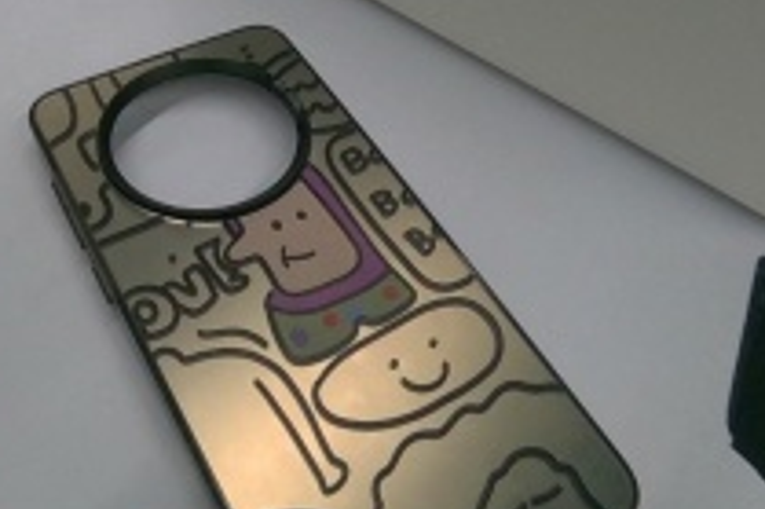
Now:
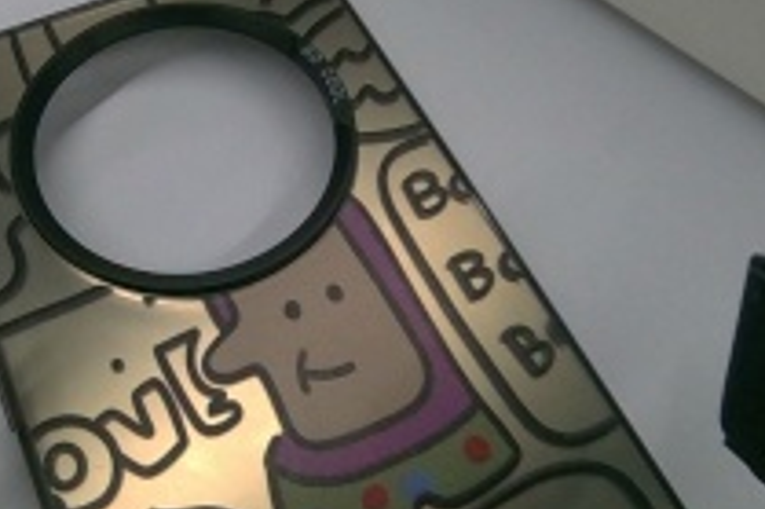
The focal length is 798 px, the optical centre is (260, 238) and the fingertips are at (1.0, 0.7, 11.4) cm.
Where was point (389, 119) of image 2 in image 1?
[330, 120]
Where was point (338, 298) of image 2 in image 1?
[303, 217]
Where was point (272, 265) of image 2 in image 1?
[263, 201]
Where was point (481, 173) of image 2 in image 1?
[392, 155]
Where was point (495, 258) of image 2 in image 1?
[398, 193]
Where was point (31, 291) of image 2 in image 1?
[115, 222]
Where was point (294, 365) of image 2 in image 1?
[279, 254]
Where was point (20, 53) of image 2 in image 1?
[96, 92]
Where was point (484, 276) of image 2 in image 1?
[392, 203]
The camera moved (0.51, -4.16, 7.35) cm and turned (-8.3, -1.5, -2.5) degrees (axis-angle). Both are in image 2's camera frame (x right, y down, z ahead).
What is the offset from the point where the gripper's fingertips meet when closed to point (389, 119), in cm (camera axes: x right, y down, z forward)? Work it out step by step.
Same point in image 1: (330, 120)
Lens distortion: small
Without the rotation = (330, 120) rotated by (8.3, 1.5, 2.5) degrees = (362, 2)
Shift in y = 2 - 119 = -117 px
Pixels from centre = 2 - 238 = -236 px
Depth = (focal length * move down - pixels from centre * move ahead) / shift = (798 * (-4.16) - (-236) * 7.35) / (-117) = (-3319.68 - (-1734.6)) / (-117) = -1585.08 / (-117) = 13.5 cm
Right of the camera = (x - centre x) * depth / focal length = (389 - 260) * 13.5 / 798 = 2.2 cm
Down from the camera = (y - centre y) * depth / focal length = (119 - 238) * 13.5 / 798 = -2.0 cm
From the fingertips = (right, down, depth) - fingertips = (2.2, -2.0, 13.5) - (1.0, 0.7, 11.4) = (1.2, -2.7, 2.1) cm
Between the fingers? no
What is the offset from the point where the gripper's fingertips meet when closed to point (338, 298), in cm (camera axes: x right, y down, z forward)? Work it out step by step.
Same point in image 1: (303, 217)
Lens distortion: small
Without the rotation = (303, 217) rotated by (8.3, 1.5, 2.5) degrees = (328, 102)
Shift in y = 102 - 298 = -196 px
Pixels from centre = 102 - 238 = -136 px
Depth = (focal length * move down - pixels from centre * move ahead) / shift = (798 * (-4.16) - (-136) * 7.35) / (-196) = (-3319.68 - (-999.6)) / (-196) = -2320.08 / (-196) = 11.8 cm
Right of the camera = (x - centre x) * depth / focal length = (338 - 260) * 11.8 / 798 = 1.2 cm
Down from the camera = (y - centre y) * depth / focal length = (298 - 238) * 11.8 / 798 = 0.9 cm
From the fingertips = (right, down, depth) - fingertips = (1.2, 0.9, 11.8) - (1.0, 0.7, 11.4) = (0.2, 0.2, 0.4) cm
Between the fingers? yes
